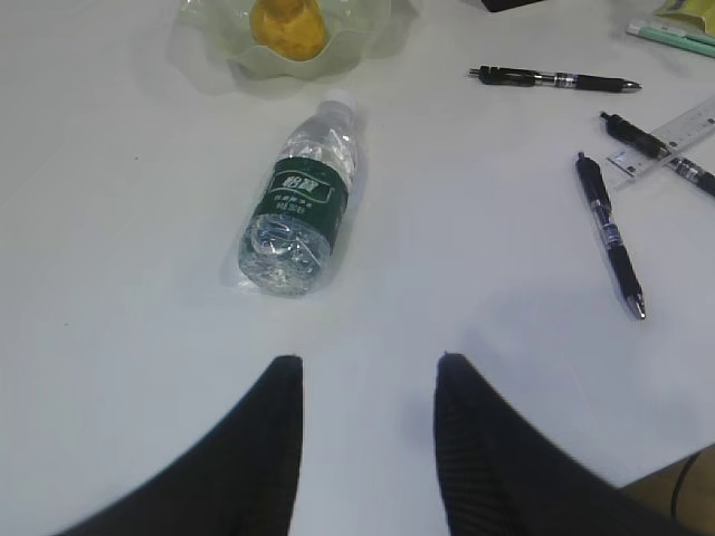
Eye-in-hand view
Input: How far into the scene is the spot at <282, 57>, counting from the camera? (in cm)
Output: It's about 49.4 cm away.
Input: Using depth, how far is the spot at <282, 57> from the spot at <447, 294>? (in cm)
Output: approx 26.5 cm
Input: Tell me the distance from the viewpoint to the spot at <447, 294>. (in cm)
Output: Around 38.6 cm.
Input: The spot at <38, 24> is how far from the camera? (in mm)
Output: Somewhere near 625 mm.
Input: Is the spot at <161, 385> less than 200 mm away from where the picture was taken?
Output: No.
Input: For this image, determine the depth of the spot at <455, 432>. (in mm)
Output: 99 mm.
